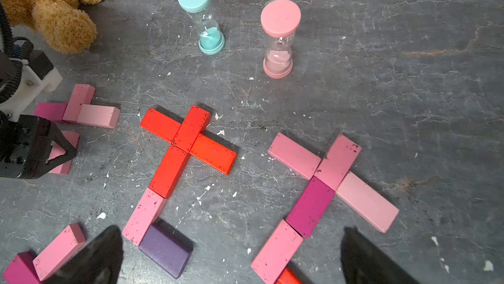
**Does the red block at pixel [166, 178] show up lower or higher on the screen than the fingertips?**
Higher.

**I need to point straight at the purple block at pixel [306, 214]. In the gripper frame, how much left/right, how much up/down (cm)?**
Right: 8.1 cm and down: 12.4 cm.

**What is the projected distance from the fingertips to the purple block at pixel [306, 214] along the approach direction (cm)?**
11.6 cm.

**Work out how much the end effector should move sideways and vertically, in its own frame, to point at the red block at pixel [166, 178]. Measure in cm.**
Left: 9.3 cm and down: 11.7 cm.

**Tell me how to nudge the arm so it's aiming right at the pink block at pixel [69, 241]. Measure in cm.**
Left: 21.6 cm and down: 18.3 cm.

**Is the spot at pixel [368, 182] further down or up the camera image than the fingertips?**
Up.

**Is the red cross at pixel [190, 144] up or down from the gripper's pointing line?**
Down.

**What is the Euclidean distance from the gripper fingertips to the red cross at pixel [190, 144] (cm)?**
21.5 cm.

